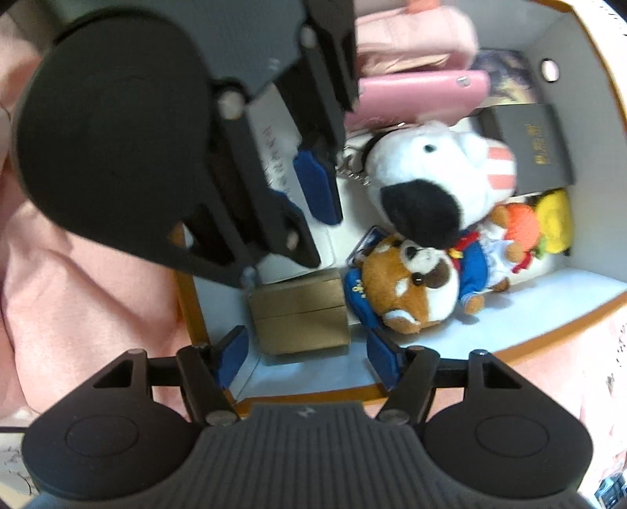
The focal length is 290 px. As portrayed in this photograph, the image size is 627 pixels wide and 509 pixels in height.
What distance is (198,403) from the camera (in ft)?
0.200

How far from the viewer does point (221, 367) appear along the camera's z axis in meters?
0.101

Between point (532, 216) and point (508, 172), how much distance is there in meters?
0.043

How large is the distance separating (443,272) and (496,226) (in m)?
0.049

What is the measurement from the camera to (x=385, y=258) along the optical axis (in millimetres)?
168

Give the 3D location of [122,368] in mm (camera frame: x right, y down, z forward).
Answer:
(-60, 34, 77)

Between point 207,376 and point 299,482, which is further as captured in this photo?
point 207,376

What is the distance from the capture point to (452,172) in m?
0.126

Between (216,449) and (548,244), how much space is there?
0.222 meters

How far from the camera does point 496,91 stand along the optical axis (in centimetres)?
14.5

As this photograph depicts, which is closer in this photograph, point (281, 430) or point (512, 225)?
point (281, 430)

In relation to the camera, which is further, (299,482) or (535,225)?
(535,225)

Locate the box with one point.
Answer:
[188,305]

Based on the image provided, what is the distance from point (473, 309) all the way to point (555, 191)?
10.7 cm

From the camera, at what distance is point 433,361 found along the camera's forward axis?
0.084 meters

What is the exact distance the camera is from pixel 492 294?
0.174 metres

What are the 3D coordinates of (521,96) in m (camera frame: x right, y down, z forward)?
(0.152, -0.118, 0.140)

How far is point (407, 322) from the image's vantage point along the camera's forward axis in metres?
0.160
